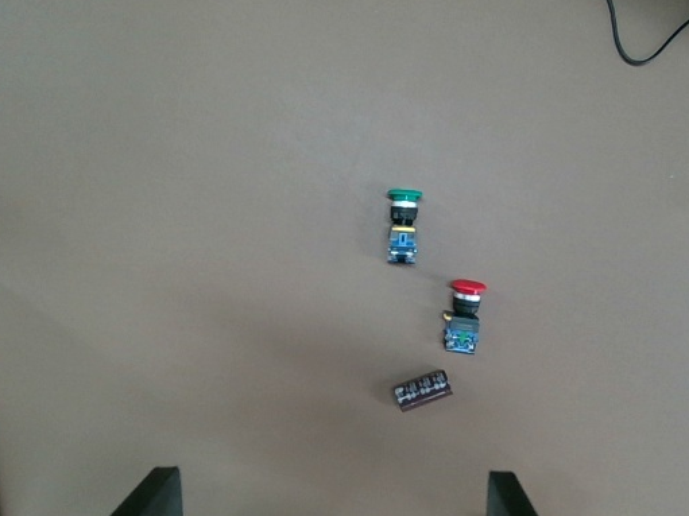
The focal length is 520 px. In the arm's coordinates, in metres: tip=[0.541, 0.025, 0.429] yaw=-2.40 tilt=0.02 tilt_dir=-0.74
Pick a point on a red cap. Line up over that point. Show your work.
Red cap: pixel (465, 286)
Where the gripper would land: (361, 311)
Offset right in the image ~ 0.113 m
Offset up in the image ~ 0.030 m
Image right, in the arm's axes = (cos(yaw), sin(yaw)) = (cos(-2.40), sin(-2.40)) = (-0.737, -0.675)
Image up, in the arm's axes = (-sin(yaw), cos(yaw)) = (0.675, -0.737)
Move = offset right * image right + offset up * image up = 0.113 * (-0.737, -0.675) + 0.030 * (0.675, -0.737) = (-0.063, -0.098) m
Target = tip + move = (0.541, 0.025) + (-0.063, -0.098) = (0.478, -0.073) m
Length of the move = sqrt((-0.063)**2 + (-0.098)**2) = 0.117 m
Lined up already (within 0.02 m)? 0.117 >= 0.02, so no
